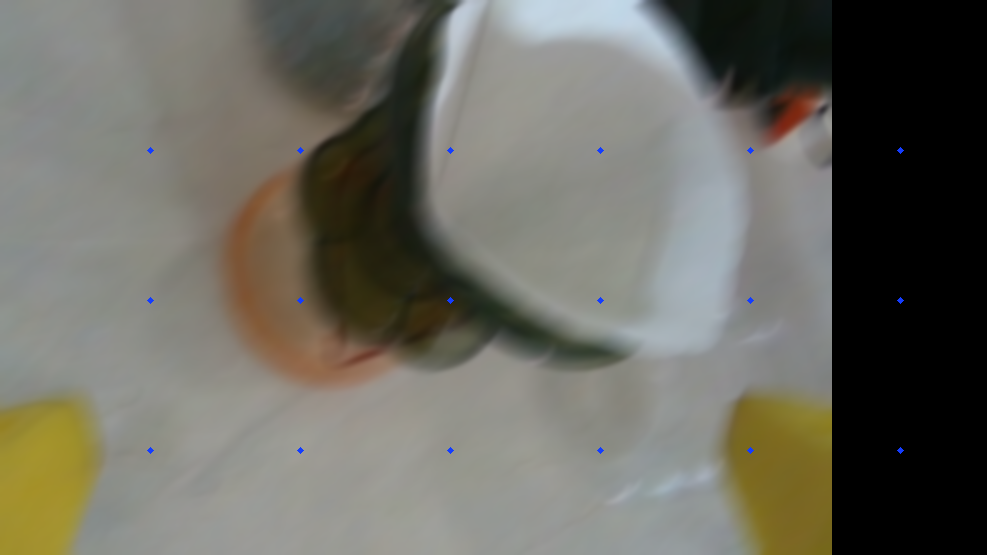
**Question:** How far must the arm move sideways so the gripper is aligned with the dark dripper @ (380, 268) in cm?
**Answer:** It comes to 0.8cm left.

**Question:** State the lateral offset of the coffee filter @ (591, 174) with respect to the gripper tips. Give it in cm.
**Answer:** Probably 5.9cm right.

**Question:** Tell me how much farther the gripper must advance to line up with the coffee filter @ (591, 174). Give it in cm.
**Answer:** 11.4cm more.

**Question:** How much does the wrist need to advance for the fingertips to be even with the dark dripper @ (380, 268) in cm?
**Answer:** 11.3cm in the pointing direction.

